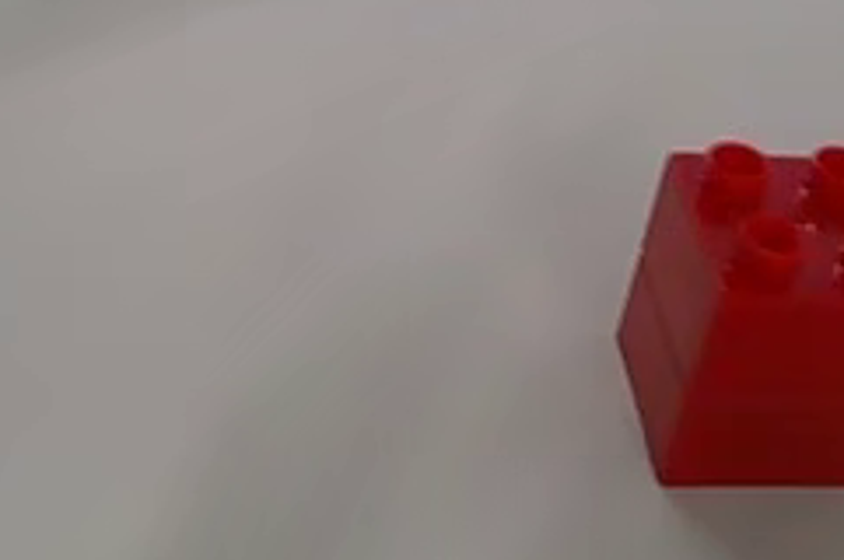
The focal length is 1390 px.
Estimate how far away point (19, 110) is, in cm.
26.6
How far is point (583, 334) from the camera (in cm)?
22.9
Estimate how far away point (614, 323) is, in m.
0.231
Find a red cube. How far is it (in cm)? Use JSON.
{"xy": [772, 330], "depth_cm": 18.4}
